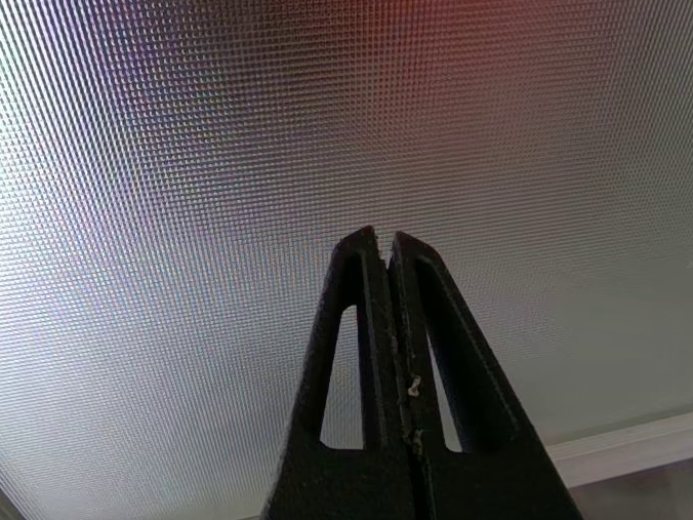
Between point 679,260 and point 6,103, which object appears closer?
point 6,103

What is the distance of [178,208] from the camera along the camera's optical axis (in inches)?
10.73

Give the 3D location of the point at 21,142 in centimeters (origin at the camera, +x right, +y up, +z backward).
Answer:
(-12.1, 4.4, -24.4)

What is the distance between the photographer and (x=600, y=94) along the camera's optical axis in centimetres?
27.3

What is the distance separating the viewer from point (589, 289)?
1.130ft

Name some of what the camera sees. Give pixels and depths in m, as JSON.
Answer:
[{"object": "door", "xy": [163, 155], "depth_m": 0.257}]

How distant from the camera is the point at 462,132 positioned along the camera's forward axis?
0.274 meters

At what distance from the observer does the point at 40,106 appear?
0.776 feet

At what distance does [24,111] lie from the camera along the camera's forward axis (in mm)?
236

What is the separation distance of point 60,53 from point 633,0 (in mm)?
207

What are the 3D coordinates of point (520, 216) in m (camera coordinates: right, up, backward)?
(0.079, 0.020, -0.307)

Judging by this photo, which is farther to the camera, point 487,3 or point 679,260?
point 679,260

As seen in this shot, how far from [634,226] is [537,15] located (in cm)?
12.5

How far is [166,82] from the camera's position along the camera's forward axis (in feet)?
0.781

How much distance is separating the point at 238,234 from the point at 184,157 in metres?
0.043

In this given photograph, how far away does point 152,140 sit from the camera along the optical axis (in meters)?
0.252
